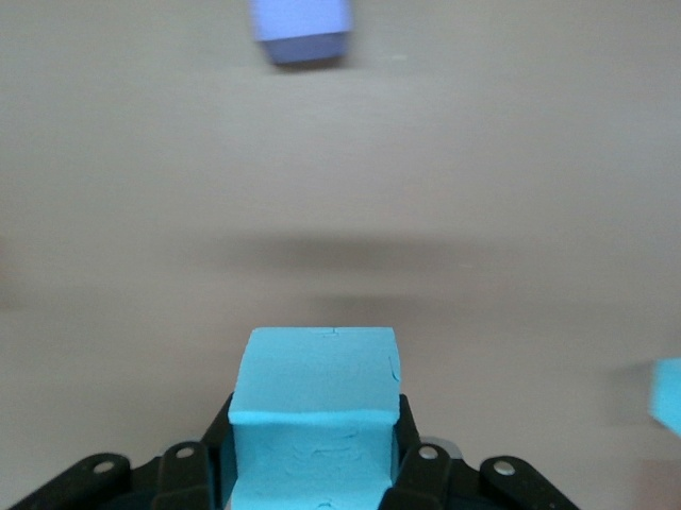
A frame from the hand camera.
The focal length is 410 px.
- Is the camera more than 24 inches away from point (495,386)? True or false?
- False.
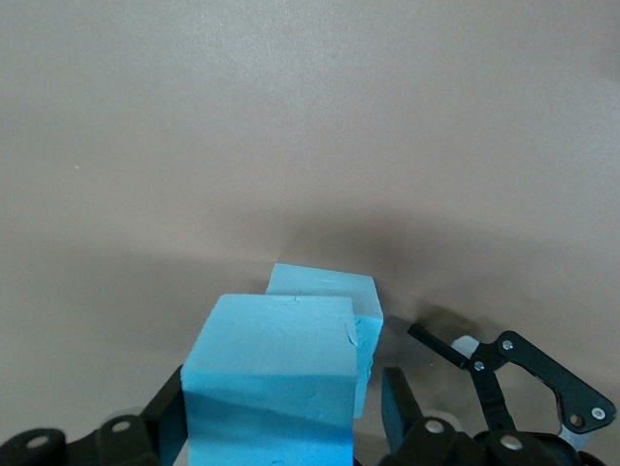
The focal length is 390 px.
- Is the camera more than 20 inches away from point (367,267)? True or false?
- False.
